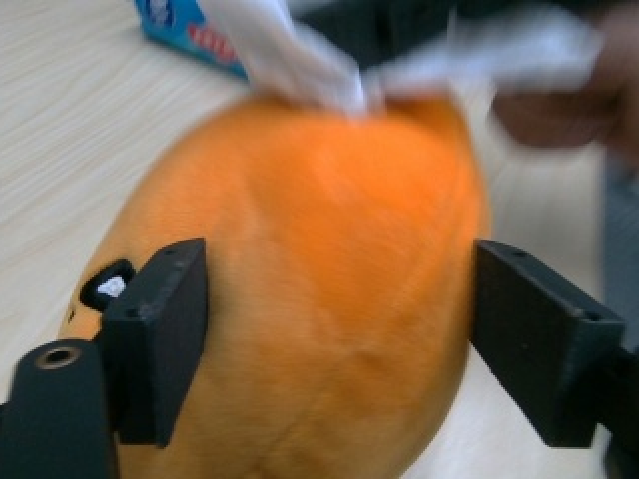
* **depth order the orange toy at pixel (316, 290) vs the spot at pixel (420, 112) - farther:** The spot at pixel (420, 112).
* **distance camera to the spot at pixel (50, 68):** 12.5 in.
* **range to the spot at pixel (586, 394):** 2.7 in.
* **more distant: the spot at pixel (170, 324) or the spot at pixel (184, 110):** The spot at pixel (184, 110).
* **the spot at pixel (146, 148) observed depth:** 10.5 in.
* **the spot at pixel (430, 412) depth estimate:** 3.4 in.
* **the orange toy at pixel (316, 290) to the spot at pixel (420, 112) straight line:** 2.0 in.
